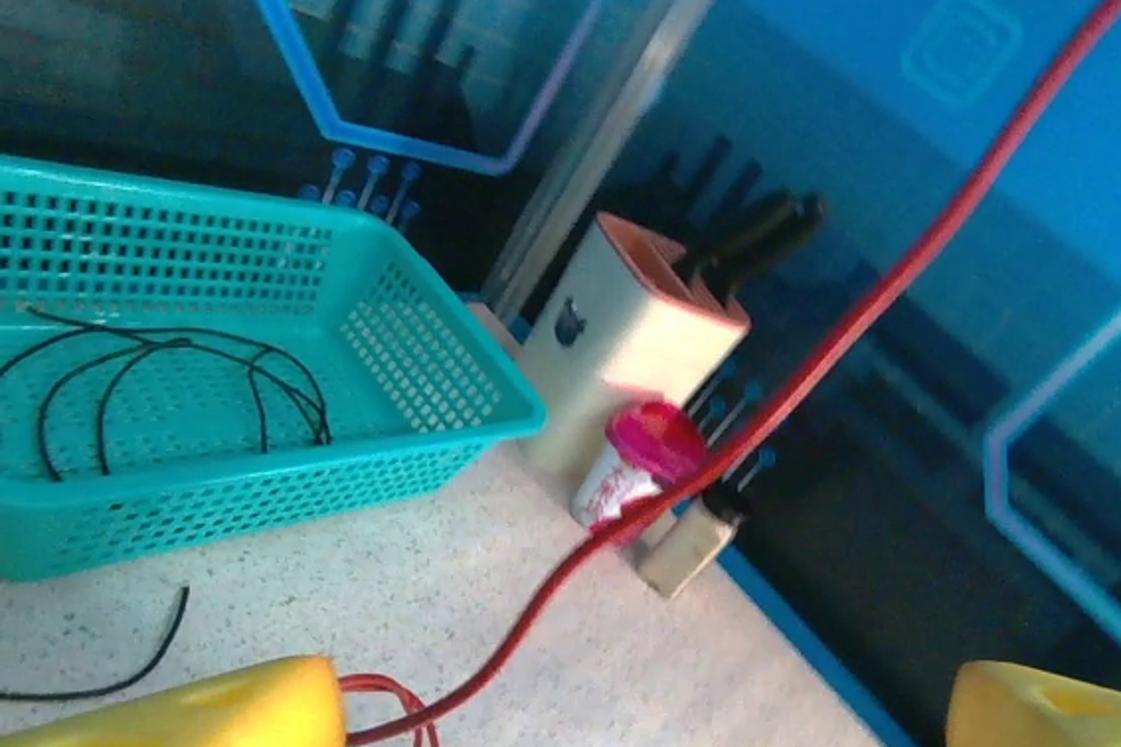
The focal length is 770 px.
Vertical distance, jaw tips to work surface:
0.324 meters
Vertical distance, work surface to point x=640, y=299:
0.190 meters
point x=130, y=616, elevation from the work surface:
0.000 meters
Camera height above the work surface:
0.389 meters
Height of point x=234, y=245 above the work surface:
0.071 meters
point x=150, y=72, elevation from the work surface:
0.157 meters
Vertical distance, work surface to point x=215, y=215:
0.093 meters
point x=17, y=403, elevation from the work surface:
0.000 meters
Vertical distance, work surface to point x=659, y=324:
0.180 meters
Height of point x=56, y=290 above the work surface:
0.030 meters
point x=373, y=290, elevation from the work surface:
0.063 meters
